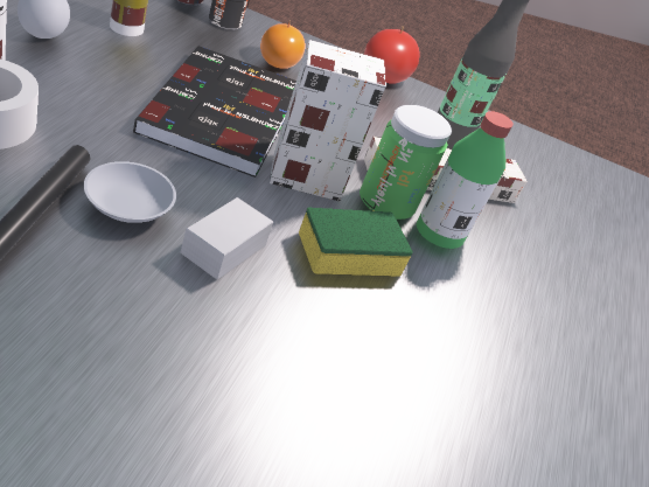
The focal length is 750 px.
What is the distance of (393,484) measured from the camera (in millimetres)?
610

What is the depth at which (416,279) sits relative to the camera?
816 millimetres

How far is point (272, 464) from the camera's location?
58.8cm

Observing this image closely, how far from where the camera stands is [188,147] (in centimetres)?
86.6

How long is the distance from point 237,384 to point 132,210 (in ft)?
0.755

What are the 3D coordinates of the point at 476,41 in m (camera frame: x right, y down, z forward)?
(0.191, -0.255, 0.977)

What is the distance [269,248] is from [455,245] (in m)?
0.227

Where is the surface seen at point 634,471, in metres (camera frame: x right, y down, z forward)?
(0.274, 0.203, 0.703)

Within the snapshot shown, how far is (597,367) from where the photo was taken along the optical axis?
796mm

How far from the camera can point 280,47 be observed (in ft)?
3.447

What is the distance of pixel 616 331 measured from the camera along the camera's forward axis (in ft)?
2.798

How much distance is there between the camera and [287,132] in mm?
825

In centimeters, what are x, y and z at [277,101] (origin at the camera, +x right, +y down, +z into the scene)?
(-6.2, -18.6, 97.9)

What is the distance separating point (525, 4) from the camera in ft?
3.095
